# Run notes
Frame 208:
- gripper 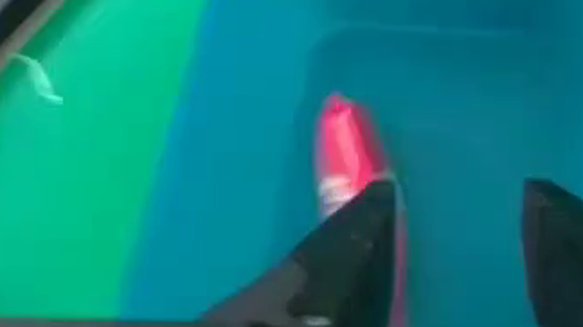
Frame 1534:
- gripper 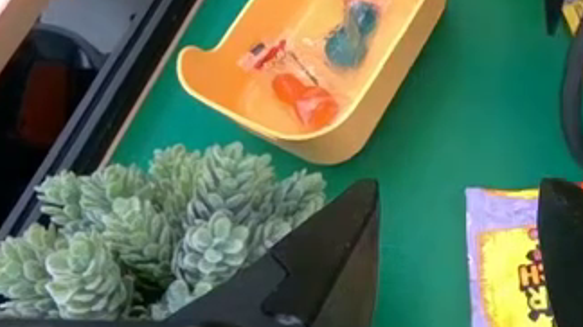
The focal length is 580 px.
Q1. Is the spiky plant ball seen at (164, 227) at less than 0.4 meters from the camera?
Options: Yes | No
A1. Yes

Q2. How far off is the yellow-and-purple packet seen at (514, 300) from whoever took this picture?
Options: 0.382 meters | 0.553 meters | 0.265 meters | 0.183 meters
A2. 0.265 meters

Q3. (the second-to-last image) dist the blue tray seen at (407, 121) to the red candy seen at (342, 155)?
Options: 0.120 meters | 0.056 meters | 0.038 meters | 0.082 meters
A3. 0.038 meters

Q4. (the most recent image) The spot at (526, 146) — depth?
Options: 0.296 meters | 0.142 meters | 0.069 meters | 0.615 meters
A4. 0.296 meters

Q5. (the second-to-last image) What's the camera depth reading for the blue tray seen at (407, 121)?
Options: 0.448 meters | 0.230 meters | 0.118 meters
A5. 0.230 meters

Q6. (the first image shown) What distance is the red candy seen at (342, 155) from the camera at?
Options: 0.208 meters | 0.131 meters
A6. 0.208 meters

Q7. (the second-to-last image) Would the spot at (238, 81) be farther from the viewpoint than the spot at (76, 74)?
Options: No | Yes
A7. No

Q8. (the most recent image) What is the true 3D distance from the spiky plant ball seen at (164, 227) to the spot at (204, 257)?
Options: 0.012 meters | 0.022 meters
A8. 0.022 meters

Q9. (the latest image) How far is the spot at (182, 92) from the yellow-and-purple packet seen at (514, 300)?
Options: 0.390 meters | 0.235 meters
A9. 0.235 meters

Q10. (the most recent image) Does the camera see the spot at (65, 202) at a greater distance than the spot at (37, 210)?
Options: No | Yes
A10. No

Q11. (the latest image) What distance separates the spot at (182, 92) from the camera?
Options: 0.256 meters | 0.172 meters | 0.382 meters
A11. 0.382 meters

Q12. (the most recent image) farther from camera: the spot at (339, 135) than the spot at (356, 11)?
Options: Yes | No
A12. No

